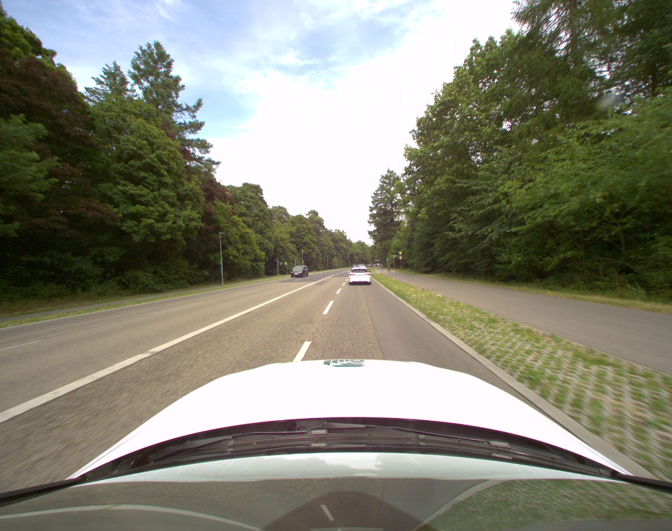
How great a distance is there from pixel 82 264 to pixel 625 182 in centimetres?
2549

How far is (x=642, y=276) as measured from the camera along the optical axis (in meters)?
8.57

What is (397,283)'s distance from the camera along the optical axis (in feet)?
61.4

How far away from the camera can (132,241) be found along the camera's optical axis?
16.6 m

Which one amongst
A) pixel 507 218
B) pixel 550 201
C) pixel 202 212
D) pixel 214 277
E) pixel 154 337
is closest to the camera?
pixel 154 337

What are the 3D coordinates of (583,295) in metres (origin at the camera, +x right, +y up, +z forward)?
(9.20, -1.17, 9.52)

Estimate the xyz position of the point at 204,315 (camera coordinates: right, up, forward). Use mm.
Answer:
(-4406, -1646, 8127)

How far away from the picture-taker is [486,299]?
31.8ft

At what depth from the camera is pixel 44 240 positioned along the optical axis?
46.8ft

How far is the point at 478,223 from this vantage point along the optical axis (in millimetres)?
18103

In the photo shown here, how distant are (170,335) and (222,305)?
4567 millimetres

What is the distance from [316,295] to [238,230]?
21.3 metres

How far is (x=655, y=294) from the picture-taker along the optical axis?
782 centimetres

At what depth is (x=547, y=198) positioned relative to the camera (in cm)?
1131

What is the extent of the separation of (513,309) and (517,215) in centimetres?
824

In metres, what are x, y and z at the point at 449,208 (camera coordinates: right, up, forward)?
(9.72, 4.84, 22.40)

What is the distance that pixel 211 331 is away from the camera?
6045 millimetres

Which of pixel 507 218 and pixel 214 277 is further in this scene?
pixel 214 277

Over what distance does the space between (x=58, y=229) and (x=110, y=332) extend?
38.4 feet

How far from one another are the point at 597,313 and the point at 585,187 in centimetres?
526

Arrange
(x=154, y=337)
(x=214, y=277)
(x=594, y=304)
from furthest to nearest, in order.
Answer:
(x=214, y=277) > (x=594, y=304) > (x=154, y=337)

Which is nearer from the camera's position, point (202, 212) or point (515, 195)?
point (515, 195)

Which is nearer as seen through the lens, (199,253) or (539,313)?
(539,313)
